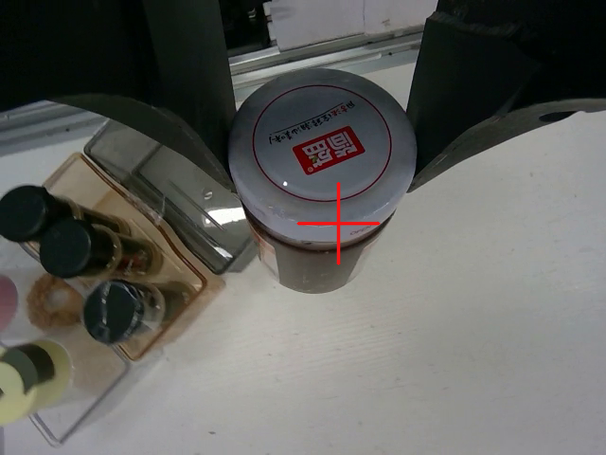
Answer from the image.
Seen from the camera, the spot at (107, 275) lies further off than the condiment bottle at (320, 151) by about 16 centimetres.
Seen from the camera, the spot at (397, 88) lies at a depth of 36 centimetres.
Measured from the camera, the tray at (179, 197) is 36 centimetres away.
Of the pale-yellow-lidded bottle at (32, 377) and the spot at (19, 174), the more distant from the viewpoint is the spot at (19, 174).
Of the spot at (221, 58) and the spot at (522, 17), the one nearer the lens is the spot at (522, 17).
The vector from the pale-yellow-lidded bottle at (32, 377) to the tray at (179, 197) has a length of 18 centimetres.
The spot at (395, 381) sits 31 centimetres from the camera.
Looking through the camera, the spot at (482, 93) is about 8 centimetres away.
